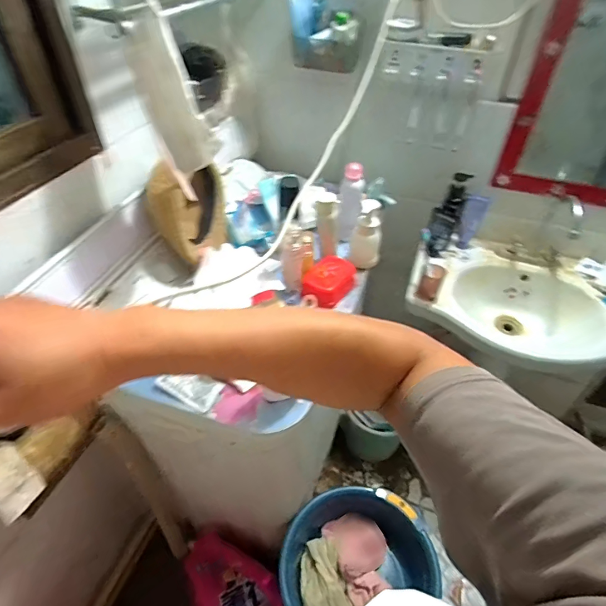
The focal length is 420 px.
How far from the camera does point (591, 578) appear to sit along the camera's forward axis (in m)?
0.180

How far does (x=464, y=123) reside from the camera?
1.038 metres

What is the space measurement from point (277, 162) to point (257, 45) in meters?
0.314

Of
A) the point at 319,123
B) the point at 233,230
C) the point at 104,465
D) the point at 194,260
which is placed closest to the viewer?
the point at 194,260

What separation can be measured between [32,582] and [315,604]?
29.63 inches

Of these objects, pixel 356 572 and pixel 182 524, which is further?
pixel 182 524

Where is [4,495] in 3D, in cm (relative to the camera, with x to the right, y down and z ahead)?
(-48.1, 31.0, 67.0)

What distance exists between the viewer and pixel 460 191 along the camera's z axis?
1.167 metres

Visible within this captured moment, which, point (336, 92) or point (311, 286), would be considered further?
point (336, 92)

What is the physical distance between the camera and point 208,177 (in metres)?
0.975

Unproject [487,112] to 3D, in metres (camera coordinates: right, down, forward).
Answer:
(0.452, -0.465, 1.016)

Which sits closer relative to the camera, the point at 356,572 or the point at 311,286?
the point at 311,286

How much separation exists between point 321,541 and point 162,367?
3.454ft

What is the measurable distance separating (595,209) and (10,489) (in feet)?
4.896

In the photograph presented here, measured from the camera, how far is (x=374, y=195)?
3.353 feet

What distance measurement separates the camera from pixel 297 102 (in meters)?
1.147

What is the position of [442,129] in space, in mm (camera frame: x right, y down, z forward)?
(359, -446, 1068)

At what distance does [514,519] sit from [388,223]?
3.804 ft

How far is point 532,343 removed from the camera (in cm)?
125.8

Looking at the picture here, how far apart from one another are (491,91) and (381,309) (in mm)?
754

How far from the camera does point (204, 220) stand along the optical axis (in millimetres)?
1020

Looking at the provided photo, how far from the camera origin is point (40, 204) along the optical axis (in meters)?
0.739

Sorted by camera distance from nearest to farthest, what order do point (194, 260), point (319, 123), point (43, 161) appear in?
1. point (43, 161)
2. point (194, 260)
3. point (319, 123)
